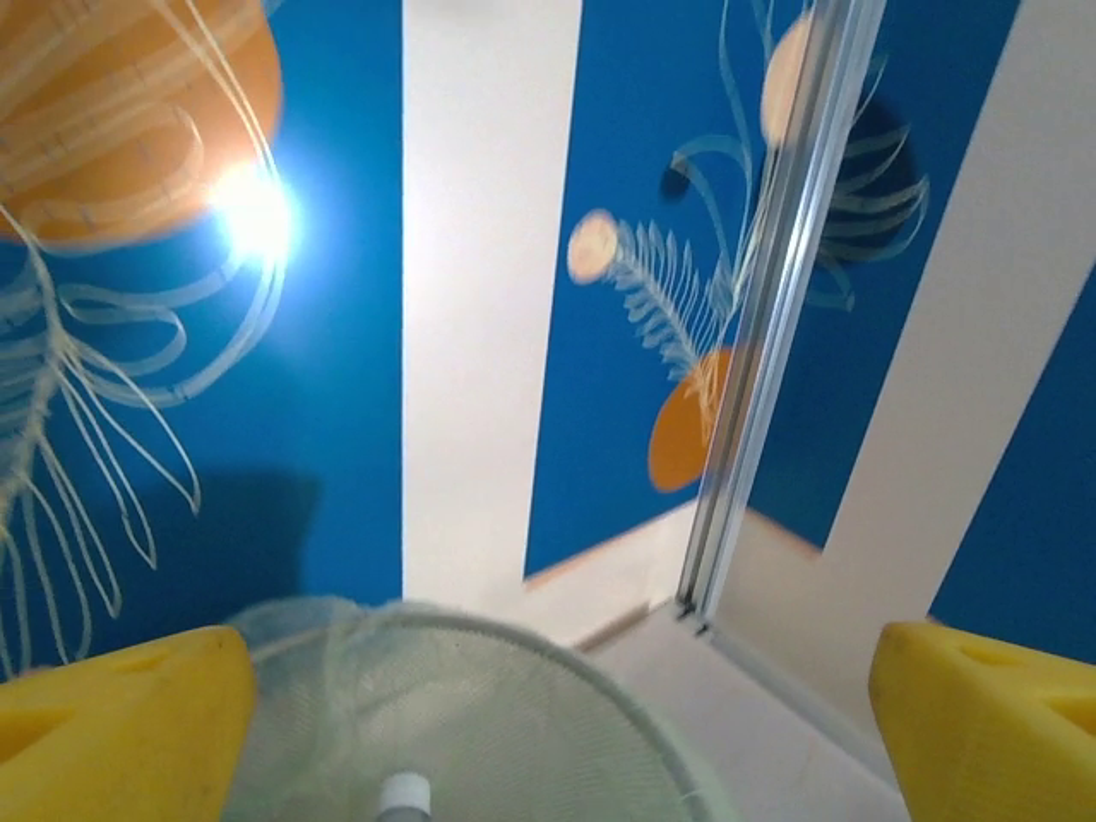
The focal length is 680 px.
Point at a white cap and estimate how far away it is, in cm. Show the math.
Pixel: (405, 797)
Edges: (381, 796), (430, 796)
Size in the image = 430 - 381 = 49 px
Physical size ≈ 2.9 cm
Distance = focal length × physical size / size in the image = 680 × 2.9 / 49 = 40.2 cm
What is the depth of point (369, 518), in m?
0.47
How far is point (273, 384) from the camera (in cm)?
38.7
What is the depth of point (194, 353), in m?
0.35
